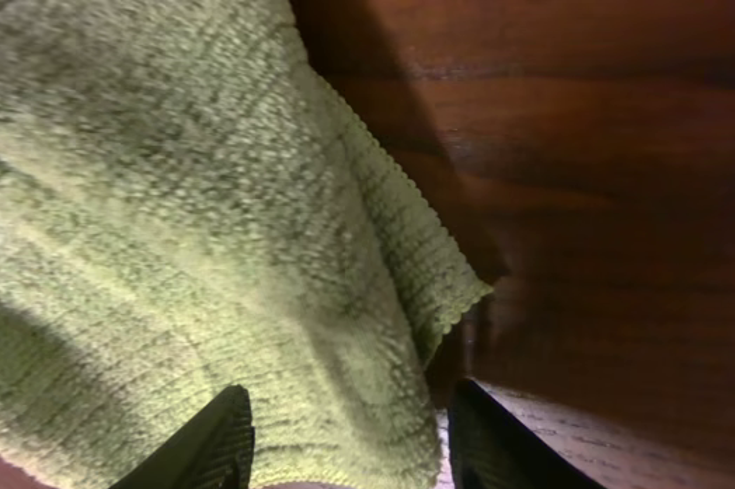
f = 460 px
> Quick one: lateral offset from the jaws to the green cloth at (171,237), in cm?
left by 3.1 cm
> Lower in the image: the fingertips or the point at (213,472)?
the point at (213,472)
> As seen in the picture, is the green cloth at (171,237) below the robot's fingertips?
no
